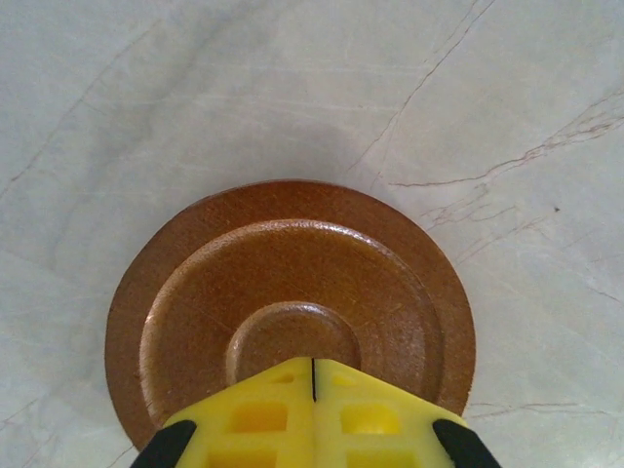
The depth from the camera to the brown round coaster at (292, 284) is 11.4 centimetres.
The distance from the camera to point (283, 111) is 10.9 centimetres.
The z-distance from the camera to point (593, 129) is 11.5 centimetres.
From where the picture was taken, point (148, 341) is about 11.3 centimetres away.
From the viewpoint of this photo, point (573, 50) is 11.0 centimetres away.
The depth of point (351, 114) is 11.0 centimetres.
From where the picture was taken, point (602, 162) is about 11.7 centimetres away.
